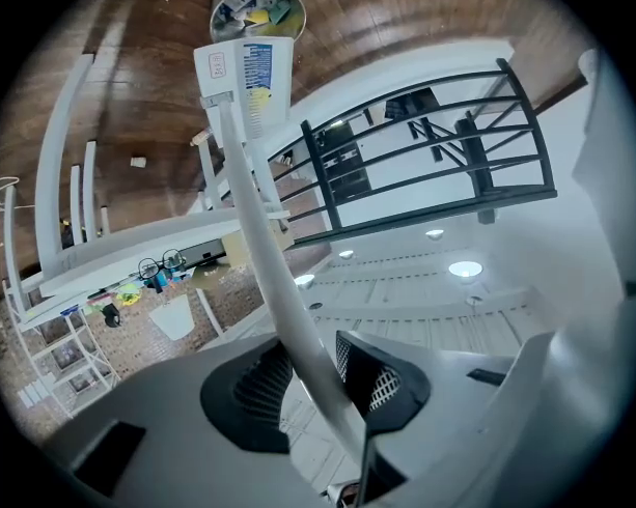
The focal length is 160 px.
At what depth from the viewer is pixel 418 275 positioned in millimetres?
3976

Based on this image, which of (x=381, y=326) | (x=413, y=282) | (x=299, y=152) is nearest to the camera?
(x=381, y=326)

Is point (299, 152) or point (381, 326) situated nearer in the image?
point (381, 326)

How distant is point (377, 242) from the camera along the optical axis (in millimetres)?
5841

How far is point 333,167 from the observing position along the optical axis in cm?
507.9

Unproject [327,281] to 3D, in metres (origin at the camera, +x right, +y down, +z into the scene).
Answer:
(0.345, 1.023, 5.750)

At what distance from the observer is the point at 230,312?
10.863 feet

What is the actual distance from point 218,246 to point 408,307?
303.6cm

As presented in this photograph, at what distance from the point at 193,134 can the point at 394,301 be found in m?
4.16

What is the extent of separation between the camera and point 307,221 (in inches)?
242.83

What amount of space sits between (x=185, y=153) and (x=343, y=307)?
138.81 inches

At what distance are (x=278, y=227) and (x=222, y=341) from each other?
3.53 m

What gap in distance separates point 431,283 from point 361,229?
3.62m

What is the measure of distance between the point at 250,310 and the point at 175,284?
1.91m

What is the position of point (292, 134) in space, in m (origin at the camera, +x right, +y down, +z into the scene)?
(-0.192, -0.887, 0.974)

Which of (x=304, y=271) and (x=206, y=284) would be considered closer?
(x=206, y=284)

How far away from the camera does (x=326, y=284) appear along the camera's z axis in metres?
5.66

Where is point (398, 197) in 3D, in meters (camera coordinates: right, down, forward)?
(2.799, -1.942, 4.865)

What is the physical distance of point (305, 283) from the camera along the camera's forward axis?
336.2 cm

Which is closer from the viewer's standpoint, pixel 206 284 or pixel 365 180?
pixel 206 284

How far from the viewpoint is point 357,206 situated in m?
5.80

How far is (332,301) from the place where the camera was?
4363 millimetres

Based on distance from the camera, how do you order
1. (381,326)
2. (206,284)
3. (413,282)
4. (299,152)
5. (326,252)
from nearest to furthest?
1. (206,284)
2. (381,326)
3. (413,282)
4. (299,152)
5. (326,252)
